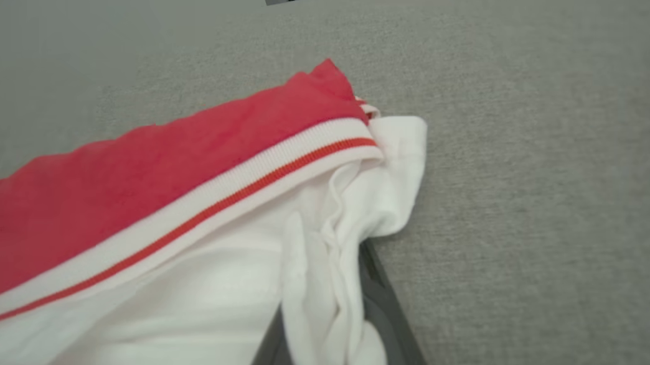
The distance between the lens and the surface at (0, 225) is 5.0 in.
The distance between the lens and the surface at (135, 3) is 19.4 in.
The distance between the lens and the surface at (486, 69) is 5.8 in.
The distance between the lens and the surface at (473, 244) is 3.8 in.
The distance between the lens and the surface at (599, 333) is 3.0 in.
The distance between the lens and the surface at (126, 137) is 5.5 in.
